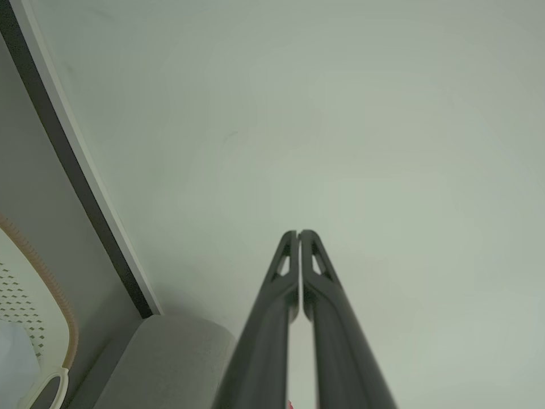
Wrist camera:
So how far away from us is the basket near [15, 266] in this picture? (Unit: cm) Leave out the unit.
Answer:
38.6
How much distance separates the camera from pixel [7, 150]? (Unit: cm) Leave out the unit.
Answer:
50.2
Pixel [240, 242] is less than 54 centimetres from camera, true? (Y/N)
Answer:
N
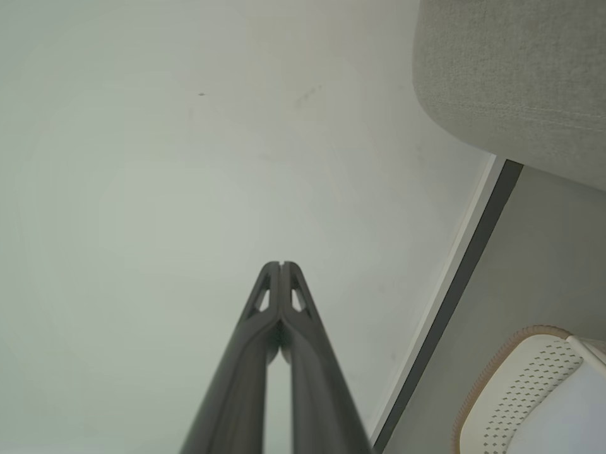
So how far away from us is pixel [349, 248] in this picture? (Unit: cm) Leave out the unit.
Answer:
62.9
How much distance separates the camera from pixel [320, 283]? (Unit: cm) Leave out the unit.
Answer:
65.2
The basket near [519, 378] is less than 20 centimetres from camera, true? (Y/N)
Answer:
N
